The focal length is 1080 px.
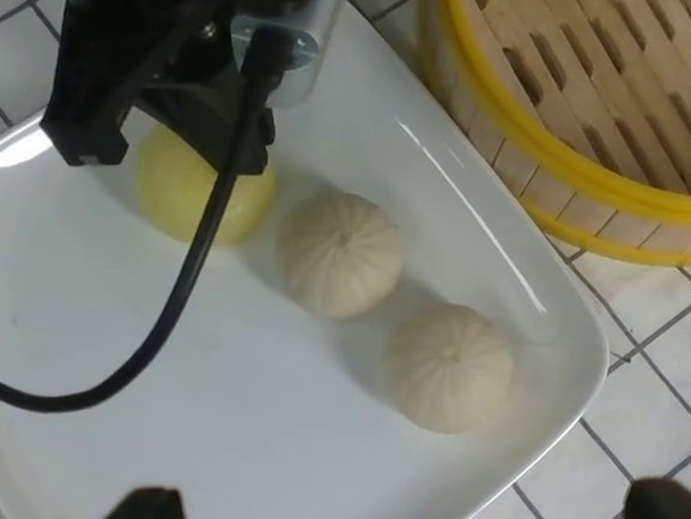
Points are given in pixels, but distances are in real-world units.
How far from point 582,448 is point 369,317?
0.346 feet

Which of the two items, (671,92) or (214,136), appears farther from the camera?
(671,92)

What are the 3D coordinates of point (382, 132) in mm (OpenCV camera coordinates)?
(17, -57, 485)

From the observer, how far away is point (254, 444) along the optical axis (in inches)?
17.47

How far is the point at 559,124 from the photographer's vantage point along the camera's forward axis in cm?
47.2

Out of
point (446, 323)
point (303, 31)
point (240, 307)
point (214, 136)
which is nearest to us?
point (303, 31)

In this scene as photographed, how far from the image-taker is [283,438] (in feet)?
1.46

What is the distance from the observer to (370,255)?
0.43 m

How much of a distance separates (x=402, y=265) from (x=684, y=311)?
126 mm

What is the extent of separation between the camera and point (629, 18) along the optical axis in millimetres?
492

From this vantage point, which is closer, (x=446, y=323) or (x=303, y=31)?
(x=303, y=31)

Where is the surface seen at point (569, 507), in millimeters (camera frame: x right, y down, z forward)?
(93, 103, 446)

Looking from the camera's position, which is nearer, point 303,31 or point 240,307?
point 303,31

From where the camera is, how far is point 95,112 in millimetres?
337

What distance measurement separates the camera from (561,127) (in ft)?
1.55

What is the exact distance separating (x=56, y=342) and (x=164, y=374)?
0.05 m

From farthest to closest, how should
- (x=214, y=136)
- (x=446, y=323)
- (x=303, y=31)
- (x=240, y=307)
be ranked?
(x=240, y=307), (x=446, y=323), (x=214, y=136), (x=303, y=31)

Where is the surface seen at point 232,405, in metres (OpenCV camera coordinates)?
(-0.047, 0.061, 0.448)

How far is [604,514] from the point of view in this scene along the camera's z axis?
1.462 feet

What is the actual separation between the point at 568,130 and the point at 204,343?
7.14 inches

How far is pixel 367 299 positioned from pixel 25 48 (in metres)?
0.20

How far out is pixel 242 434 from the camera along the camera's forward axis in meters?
0.45

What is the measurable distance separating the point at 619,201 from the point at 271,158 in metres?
0.15
